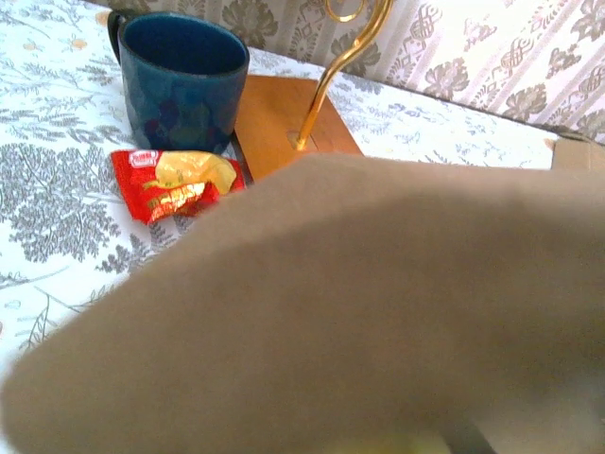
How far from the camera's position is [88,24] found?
389 millimetres

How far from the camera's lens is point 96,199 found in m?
0.26

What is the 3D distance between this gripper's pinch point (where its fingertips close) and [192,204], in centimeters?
18.2

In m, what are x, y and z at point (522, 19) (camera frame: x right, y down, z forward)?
(0.276, -0.265, 0.464)

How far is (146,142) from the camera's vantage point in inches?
11.20

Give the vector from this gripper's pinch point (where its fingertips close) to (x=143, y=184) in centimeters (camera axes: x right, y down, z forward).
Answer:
(-11.2, -6.3, 15.5)

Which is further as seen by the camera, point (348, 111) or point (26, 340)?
point (348, 111)

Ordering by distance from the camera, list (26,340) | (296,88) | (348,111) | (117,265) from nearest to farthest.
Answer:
(26,340) < (117,265) < (296,88) < (348,111)

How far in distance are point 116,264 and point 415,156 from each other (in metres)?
0.32

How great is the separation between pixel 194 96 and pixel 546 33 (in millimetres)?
483

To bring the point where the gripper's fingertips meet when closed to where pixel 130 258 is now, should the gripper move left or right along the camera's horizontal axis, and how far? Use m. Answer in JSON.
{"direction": "left", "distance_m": 0.116}

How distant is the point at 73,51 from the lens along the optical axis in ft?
1.16

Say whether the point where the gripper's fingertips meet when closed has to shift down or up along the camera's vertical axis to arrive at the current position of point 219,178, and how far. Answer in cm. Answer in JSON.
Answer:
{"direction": "up", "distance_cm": 7.0}

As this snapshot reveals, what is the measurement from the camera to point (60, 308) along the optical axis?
208 mm

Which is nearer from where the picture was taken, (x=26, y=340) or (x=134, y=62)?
(x=26, y=340)

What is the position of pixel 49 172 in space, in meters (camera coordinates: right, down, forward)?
(-0.184, -0.039, 0.262)

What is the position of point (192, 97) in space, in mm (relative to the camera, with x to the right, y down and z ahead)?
(-77, -88, 249)

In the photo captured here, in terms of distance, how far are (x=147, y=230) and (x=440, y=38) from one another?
439mm

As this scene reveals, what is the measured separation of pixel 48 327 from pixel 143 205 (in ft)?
0.28

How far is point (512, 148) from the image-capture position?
1.658 feet

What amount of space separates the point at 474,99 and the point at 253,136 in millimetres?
389

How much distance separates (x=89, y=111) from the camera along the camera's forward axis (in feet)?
1.02

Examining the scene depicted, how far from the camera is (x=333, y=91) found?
45.3 cm

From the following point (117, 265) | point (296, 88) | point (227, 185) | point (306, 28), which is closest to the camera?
point (117, 265)

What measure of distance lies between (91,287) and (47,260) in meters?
0.03

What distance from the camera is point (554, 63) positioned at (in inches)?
20.07

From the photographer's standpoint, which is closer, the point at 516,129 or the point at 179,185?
the point at 179,185
